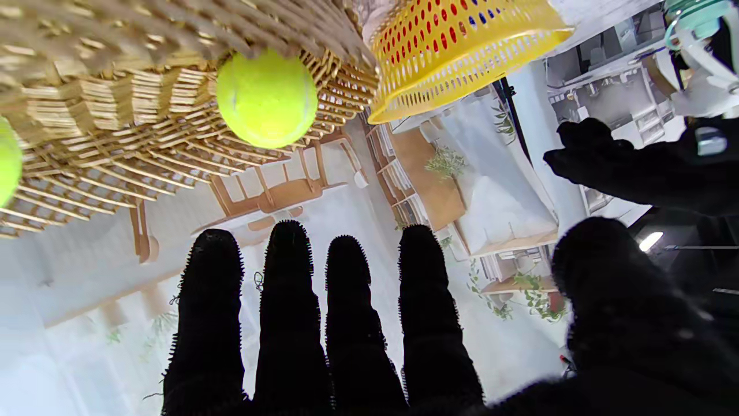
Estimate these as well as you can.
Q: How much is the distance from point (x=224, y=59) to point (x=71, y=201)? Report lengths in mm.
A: ~159 millimetres
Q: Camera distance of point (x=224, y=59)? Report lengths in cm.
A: ~20.7 centimetres
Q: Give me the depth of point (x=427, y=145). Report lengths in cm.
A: ~109.0 centimetres
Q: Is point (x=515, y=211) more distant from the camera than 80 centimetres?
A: yes
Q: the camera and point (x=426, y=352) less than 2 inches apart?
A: no
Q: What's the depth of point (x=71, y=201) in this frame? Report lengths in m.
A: ~0.233 metres
